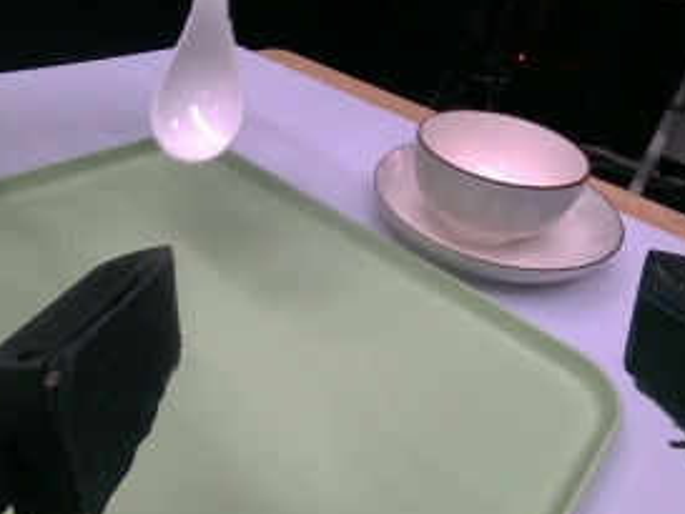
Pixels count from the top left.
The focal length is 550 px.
Relative to the camera, the spoon at [196, 94] sits at a depth of 27.0cm.
The distance from the camera to the tray at [345, 374] is 27.7cm.
Looking through the camera, pixel [372, 505] is about 22.4cm away.
